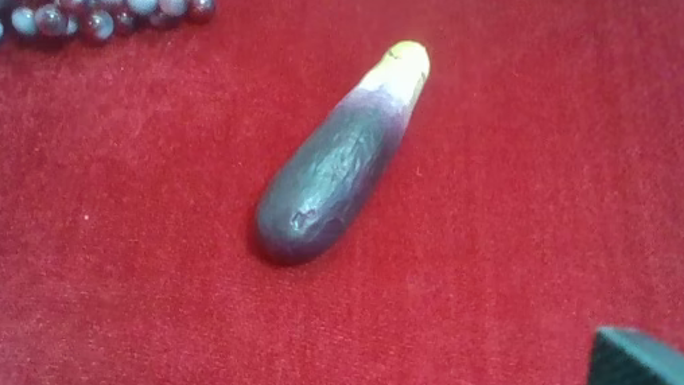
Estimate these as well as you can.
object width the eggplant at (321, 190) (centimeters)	4
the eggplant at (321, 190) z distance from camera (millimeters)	392
